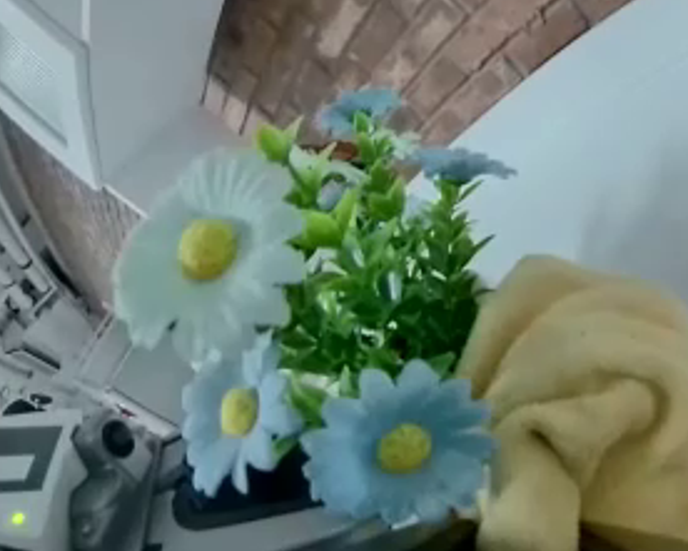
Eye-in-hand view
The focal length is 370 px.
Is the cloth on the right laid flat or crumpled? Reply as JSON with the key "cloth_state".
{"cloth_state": "crumpled"}
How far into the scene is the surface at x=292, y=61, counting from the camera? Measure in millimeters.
~697 mm.
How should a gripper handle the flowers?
Hold them gently by the stems or base so the petals don't get bent or pulled off.
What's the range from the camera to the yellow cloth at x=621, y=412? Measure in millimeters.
~76 mm.
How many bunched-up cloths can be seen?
Just one
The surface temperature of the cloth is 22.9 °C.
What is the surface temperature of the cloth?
The cloth's surface temperature is 22.9 °C.
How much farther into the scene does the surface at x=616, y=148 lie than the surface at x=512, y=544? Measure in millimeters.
~172 mm.
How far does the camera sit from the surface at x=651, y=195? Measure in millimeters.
~185 mm.
